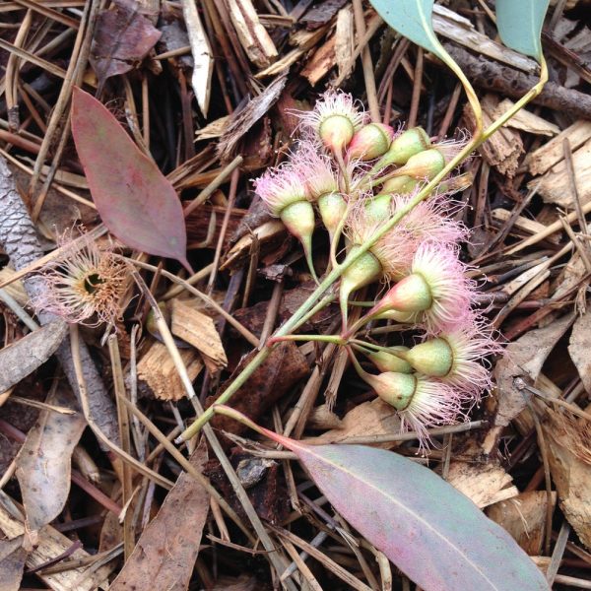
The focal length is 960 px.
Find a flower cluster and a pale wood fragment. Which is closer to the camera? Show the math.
Flower cluster: pixel (391, 254), depth ≈ 29.0 cm
Pale wood fragment: pixel (477, 39), depth ≈ 32.6 cm
Comparison: 29.0 < 32.6
Answer: flower cluster
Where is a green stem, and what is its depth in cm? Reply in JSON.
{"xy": [371, 241], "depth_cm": 28.2}
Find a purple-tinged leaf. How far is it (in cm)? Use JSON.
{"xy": [418, 519], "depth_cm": 27.4}
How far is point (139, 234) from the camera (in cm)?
31.3
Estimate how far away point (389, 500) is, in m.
0.278
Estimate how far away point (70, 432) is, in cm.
30.8
